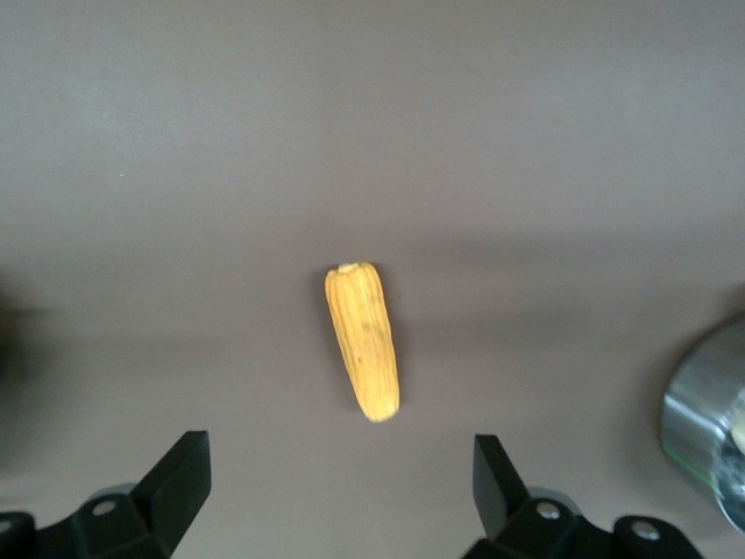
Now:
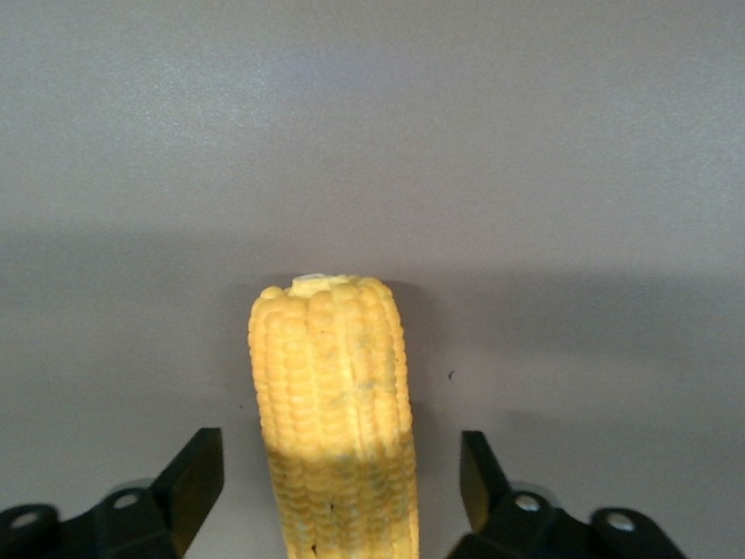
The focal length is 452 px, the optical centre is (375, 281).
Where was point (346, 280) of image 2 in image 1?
[358, 264]
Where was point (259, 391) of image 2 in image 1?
[334, 309]
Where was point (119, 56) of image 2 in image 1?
[256, 190]
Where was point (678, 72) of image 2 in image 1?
[468, 176]
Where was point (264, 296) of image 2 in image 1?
[330, 273]
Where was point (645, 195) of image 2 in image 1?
[463, 220]
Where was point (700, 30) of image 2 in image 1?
[472, 162]
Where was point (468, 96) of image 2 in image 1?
[394, 192]
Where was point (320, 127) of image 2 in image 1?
[339, 209]
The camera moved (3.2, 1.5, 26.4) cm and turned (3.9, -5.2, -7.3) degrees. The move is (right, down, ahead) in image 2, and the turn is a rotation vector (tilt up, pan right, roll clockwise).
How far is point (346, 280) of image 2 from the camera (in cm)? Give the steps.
Match in image 1: (358, 264)
Lens distortion: small
With the camera's turn undone = (358, 264) rotated by (-3.9, 5.2, 7.3) degrees = (399, 295)
Disparity in x = 399 − 346 = 53 px
Pixels from centre = 399 − 375 = 24 px
Depth = (focal length × move right − pixels from centre × move ahead) ÷ disparity = (452 × 3.2 − 24 × 26.4) ÷ 53 = (1446.4 − 633.6) ÷ 53 = 812.8 ÷ 53 = 15.3 cm
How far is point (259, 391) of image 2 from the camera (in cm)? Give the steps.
Match in image 1: (334, 309)
Lens distortion: small
With the camera's turn undone = (334, 309) rotated by (-3.9, 5.2, 7.3) degrees = (370, 337)
Disparity in x = 370 − 259 = 111 px
Pixels from centre = 370 − 375 = -5 px
Depth = (focal length × move right − pixels from centre × move ahead) ÷ disparity = (452 × 3.2 − (-5) × 26.4) ÷ 111 = (1446.4 − (-132)) ÷ 111 = 1578.4 ÷ 111 = 14.2 cm
